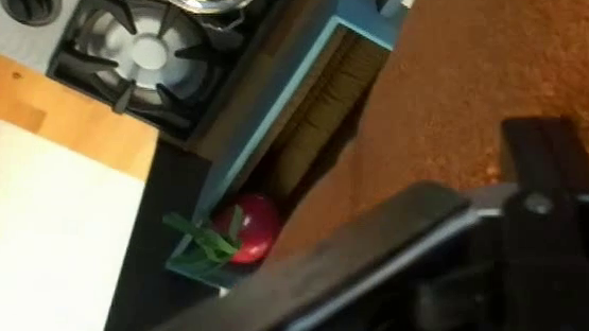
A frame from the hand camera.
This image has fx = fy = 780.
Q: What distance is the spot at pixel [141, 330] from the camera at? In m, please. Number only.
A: 0.591
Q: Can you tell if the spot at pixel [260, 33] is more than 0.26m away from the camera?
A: yep
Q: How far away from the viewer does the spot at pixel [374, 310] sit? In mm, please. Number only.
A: 104
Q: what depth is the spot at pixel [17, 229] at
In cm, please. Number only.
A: 151.3
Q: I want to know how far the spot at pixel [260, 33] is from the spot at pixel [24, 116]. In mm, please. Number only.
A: 242
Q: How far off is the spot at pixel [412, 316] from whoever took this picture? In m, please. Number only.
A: 0.108
